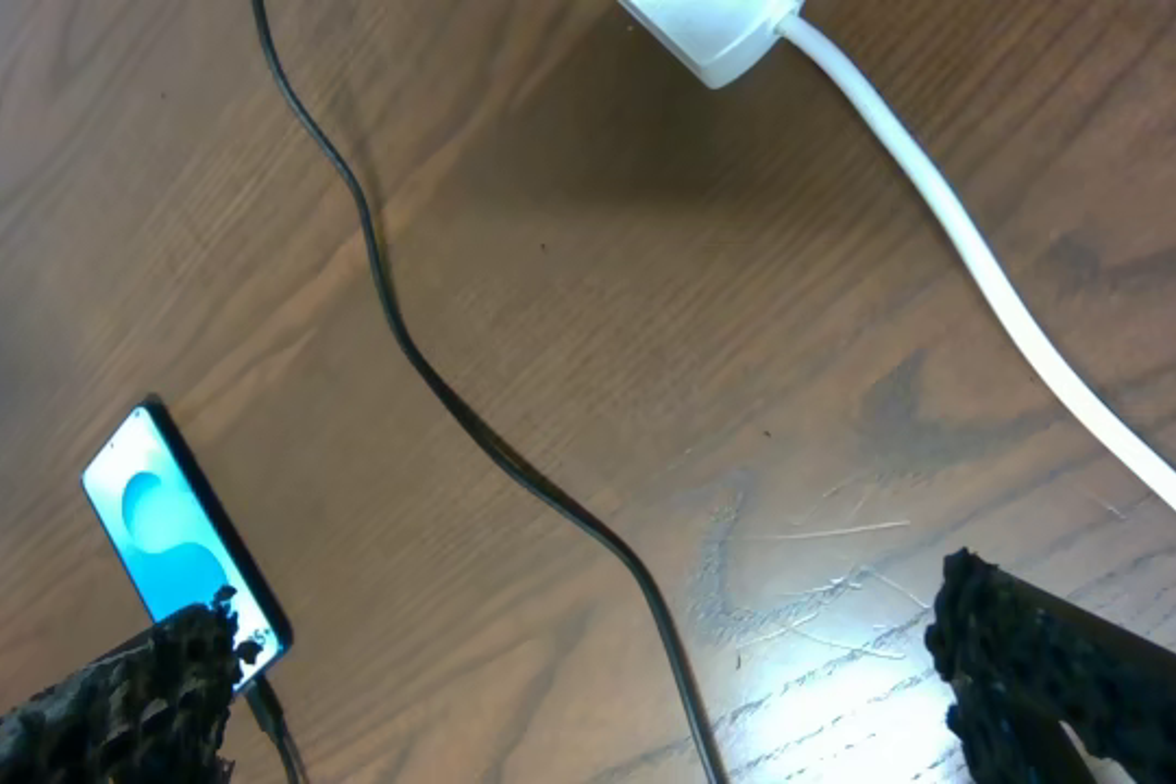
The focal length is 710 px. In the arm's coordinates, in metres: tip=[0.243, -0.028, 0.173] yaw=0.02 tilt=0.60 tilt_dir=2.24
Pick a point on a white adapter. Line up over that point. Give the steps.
White adapter: at (728, 46)
Spot straight below the gripper: (747, 500)
Offset right in the picture ≈ -0.002 m
Offset up in the picture ≈ 0.159 m
Picture right, in the arm's axes = (cos(yaw), sin(yaw)) = (cos(0.02), sin(0.02)) = (1.000, 0.020)
Picture up, in the arm's axes = (-sin(yaw), cos(yaw)) = (-0.020, 1.000)
Move = offset right * picture right + offset up * picture up = -0.002 * (1.000, 0.020) + 0.159 * (-0.020, 1.000) = (-0.005, 0.159) m
Target = tip + move = (0.243, -0.028) + (-0.005, 0.159) = (0.238, 0.131) m
Distance to move = sqrt((-0.005)^2 + 0.159^2) = 0.159 m
Lined up already (within 0.02 m)? 0.159 >= 0.02, so no
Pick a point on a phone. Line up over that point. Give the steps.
Phone: at (157, 508)
Spot straight below the gripper: (747, 500)
Offset right in the picture ≈ -0.305 m
Offset up in the picture ≈ -0.020 m
Picture right, in the arm's axes = (cos(yaw), sin(yaw)) = (cos(0.02), sin(0.02)) = (1.000, 0.020)
Picture up, in the arm's axes = (-sin(yaw), cos(yaw)) = (-0.020, 1.000)
Move = offset right * picture right + offset up * picture up = -0.305 * (1.000, 0.020) + (-0.020) * (-0.020, 1.000) = (-0.305, -0.026) m
Target = tip + move = (0.243, -0.028) + (-0.305, -0.026) = (-0.062, -0.054) m
Distance to move = sqrt((-0.305)^2 + (-0.026)^2) = 0.306 m
Lined up already (within 0.02 m)? 0.306 >= 0.02, so no
